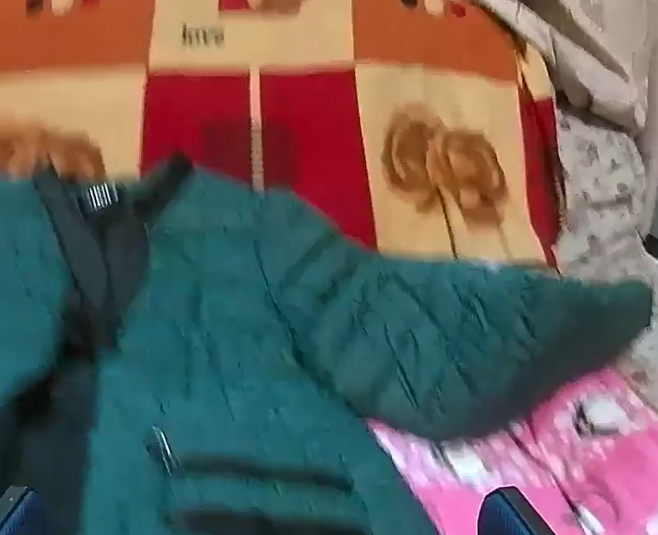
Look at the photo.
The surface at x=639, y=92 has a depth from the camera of 82.9 cm.
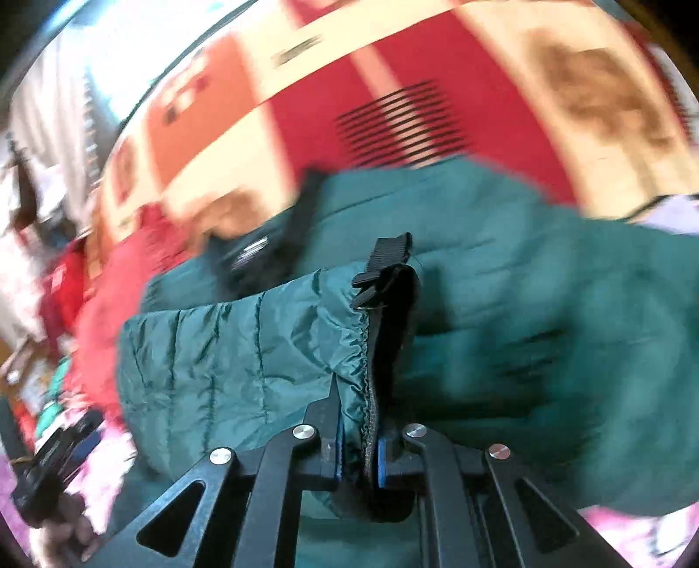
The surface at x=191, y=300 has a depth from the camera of 25.4 cm.
